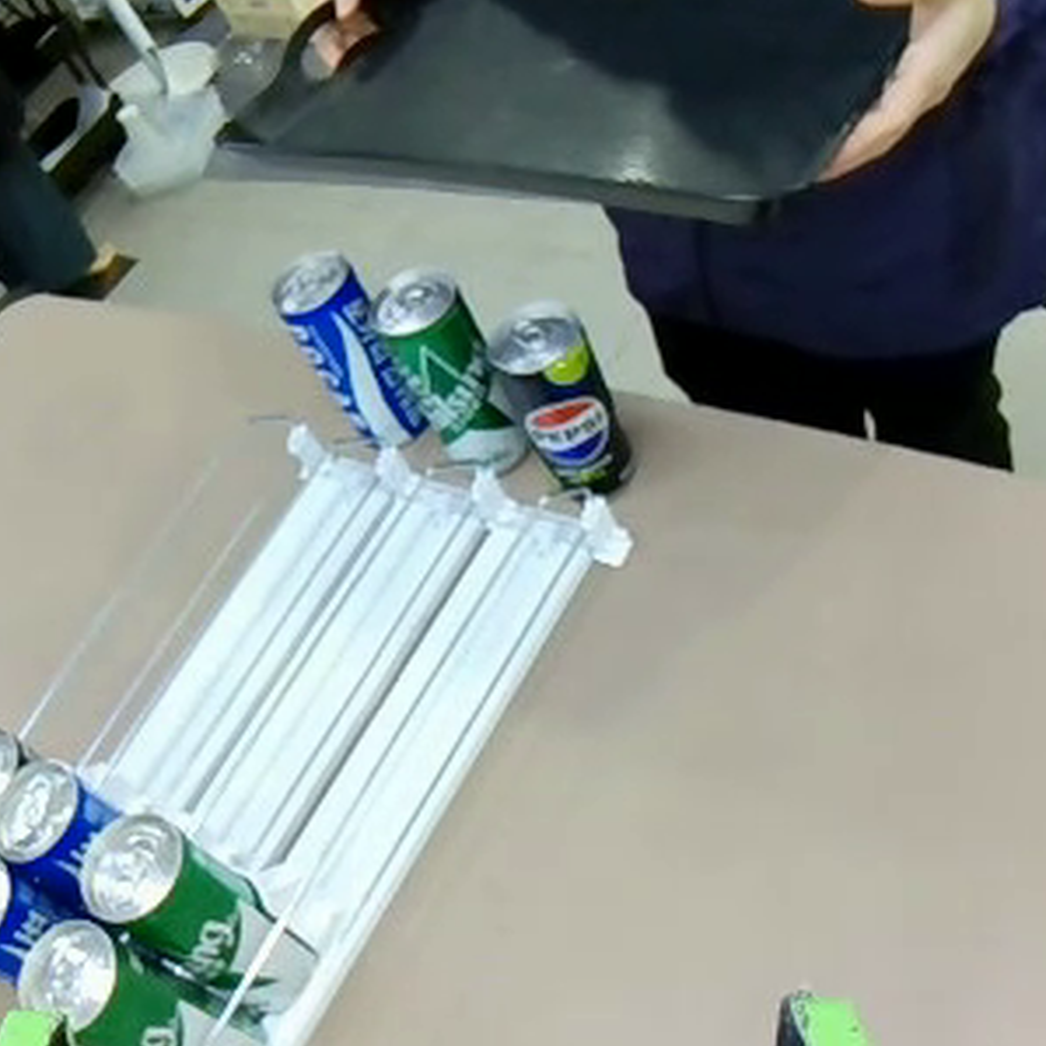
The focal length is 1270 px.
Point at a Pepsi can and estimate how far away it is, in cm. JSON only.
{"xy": [550, 379], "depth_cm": 64.5}
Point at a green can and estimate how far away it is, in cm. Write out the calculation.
Position in the image: (187, 911)
Edge pixels: (167, 961), (229, 868)
Size in pixels = √((229 - 167)² + (961 - 868)²) = 112 px
Physical size ≈ 5.0 cm
Depth = focal length × physical size / size in pixels = 1270 × 5.0 / 112 = 56.7 cm
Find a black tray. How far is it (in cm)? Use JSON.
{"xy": [683, 75], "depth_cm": 53.8}
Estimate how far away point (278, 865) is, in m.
0.663
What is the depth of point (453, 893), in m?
0.623
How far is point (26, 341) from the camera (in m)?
1.071
